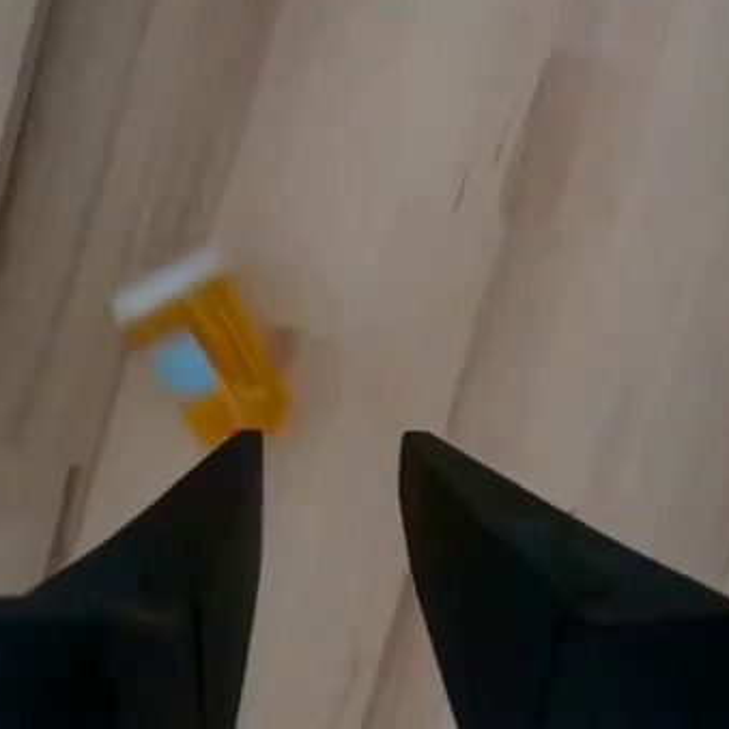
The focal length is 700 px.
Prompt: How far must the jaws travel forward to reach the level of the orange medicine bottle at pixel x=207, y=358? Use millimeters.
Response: 165 millimetres

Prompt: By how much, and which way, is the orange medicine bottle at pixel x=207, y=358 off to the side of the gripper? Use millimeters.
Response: left: 40 millimetres

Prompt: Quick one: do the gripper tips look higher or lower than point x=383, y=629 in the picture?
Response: higher

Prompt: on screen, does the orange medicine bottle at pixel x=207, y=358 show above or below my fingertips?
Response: above

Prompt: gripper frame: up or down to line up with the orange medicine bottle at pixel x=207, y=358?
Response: down

